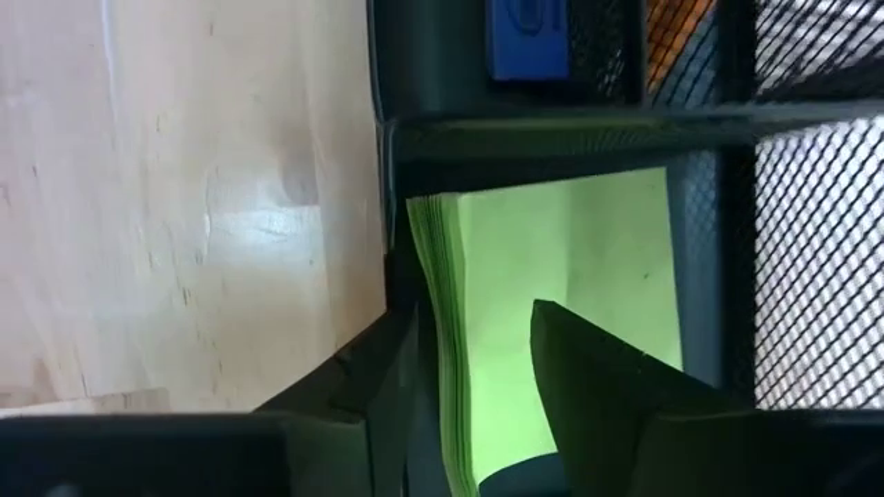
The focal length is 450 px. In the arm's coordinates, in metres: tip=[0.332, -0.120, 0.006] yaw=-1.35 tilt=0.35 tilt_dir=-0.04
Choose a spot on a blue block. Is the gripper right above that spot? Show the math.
Blue block: pixel (526, 21)
Spot straight below the gripper: (479, 317)
Gap right in the picture ~ 0.012 m
Gap up in the picture ~ 0.074 m
Picture right, in the arm's axes = (cos(yaw), sin(yaw)) = (cos(-1.35), sin(-1.35)) = (0.219, -0.976)
Picture up, in the arm's axes = (-sin(yaw), cos(yaw)) = (0.976, 0.219)
Move = gap right * picture right + gap up * picture up = 0.012 * (0.219, -0.976) + 0.074 * (0.976, 0.219) = (0.075, 0.004) m
New position = tip + move = (0.332, -0.120) + (0.075, 0.004) = (0.407, -0.116) m
Distance to move = sqrt(0.075**2 + 0.004**2) = 0.075 m
Lined up (within 0.02 m)? 0.075 >= 0.02, so no
